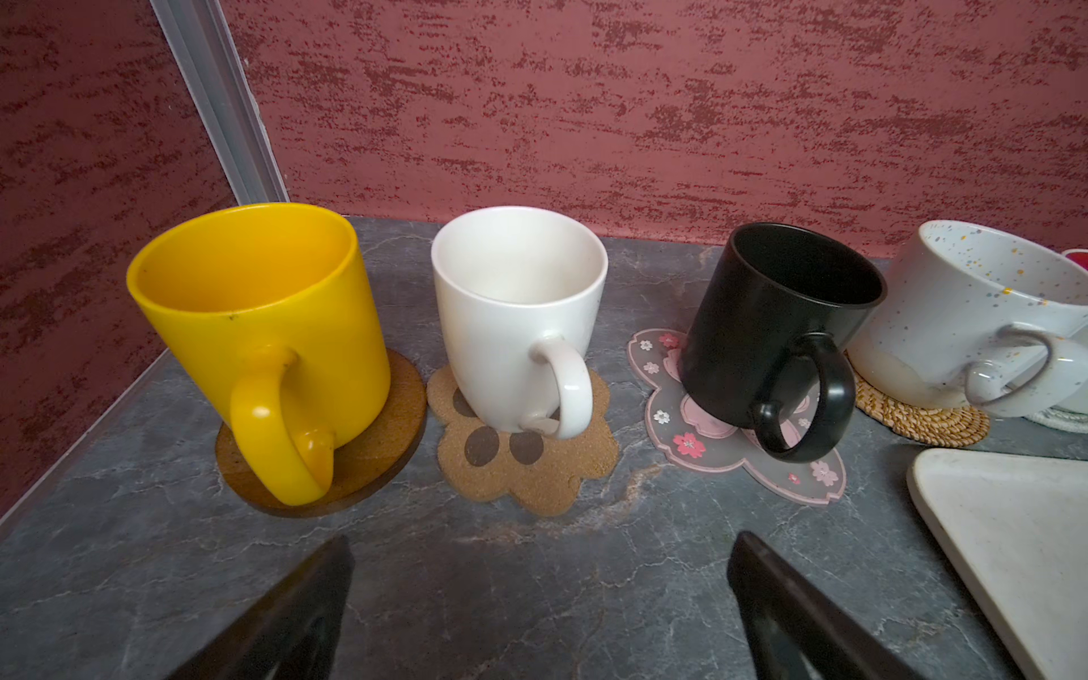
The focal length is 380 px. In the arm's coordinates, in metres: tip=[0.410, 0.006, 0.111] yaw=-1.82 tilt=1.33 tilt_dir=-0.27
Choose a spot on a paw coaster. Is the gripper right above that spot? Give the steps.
Paw coaster: pixel (530, 471)
Spot straight below the gripper: (518, 664)
Offset right in the picture ≈ 0.004 m
Offset up in the picture ≈ 0.079 m
Picture right, in the arm's axes = (cos(yaw), sin(yaw)) = (cos(-1.82), sin(-1.82)) = (-0.247, -0.969)
Picture up, in the arm's axes = (-sin(yaw), cos(yaw)) = (0.969, -0.247)
Move = offset right × picture right + offset up × picture up = 0.004 × (-0.247, -0.969) + 0.079 × (0.969, -0.247) = (0.076, -0.023) m
Goal = tip + move = (0.410, 0.006) + (0.076, -0.023) = (0.486, -0.017) m
Length of the move = √(0.076² + (-0.023)²) = 0.079 m
Lined up (within 0.02 m)? 0.079 ≥ 0.02, so no
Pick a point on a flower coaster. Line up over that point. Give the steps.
Flower coaster: pixel (706, 448)
Spot straight below the gripper: (518, 664)
Offset right in the picture ≈ 0.113 m
Offset up in the picture ≈ 0.099 m
Picture right, in the arm's axes = (cos(yaw), sin(yaw)) = (cos(-1.82), sin(-1.82)) = (-0.247, -0.969)
Picture up, in the arm's axes = (-sin(yaw), cos(yaw)) = (0.969, -0.247)
Move = offset right × picture right + offset up × picture up = 0.113 × (-0.247, -0.969) + 0.099 × (0.969, -0.247) = (0.068, -0.134) m
Goal = tip + move = (0.410, 0.006) + (0.068, -0.134) = (0.478, -0.128) m
Length of the move = √(0.068² + (-0.134)²) = 0.150 m
Already lined up (within 0.02 m)? 0.150 ≥ 0.02, so no
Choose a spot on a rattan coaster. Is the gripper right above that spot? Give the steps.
Rattan coaster: pixel (918, 418)
Spot straight below the gripper: (518, 664)
Offset right in the picture ≈ 0.272 m
Offset up in the picture ≈ 0.126 m
Picture right, in the arm's axes = (cos(yaw), sin(yaw)) = (cos(-1.82), sin(-1.82)) = (-0.247, -0.969)
Picture up, in the arm's axes = (-sin(yaw), cos(yaw)) = (0.969, -0.247)
Move = offset right × picture right + offset up × picture up = 0.272 × (-0.247, -0.969) + 0.126 × (0.969, -0.247) = (0.055, -0.295) m
Goal = tip + move = (0.410, 0.006) + (0.055, -0.295) = (0.465, -0.289) m
Length of the move = √(0.055² + (-0.295)²) = 0.300 m
Lined up (within 0.02 m)? 0.300 ≥ 0.02, so no
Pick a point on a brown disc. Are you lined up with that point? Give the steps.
Brown disc: pixel (377, 448)
Spot straight below the gripper: (518, 664)
Offset right in the picture ≈ -0.081 m
Offset up in the picture ≈ 0.086 m
Picture right, in the arm's axes = (cos(yaw), sin(yaw)) = (cos(-1.82), sin(-1.82)) = (-0.247, -0.969)
Picture up, in the arm's axes = (-sin(yaw), cos(yaw)) = (0.969, -0.247)
Move = offset right × picture right + offset up × picture up = -0.081 × (-0.247, -0.969) + 0.086 × (0.969, -0.247) = (0.103, 0.057) m
Goal = tip + move = (0.410, 0.006) + (0.103, 0.057) = (0.513, 0.063) m
Length of the move = √(0.103² + 0.057²) = 0.118 m
Lined up (within 0.02 m)? 0.118 ≥ 0.02, so no
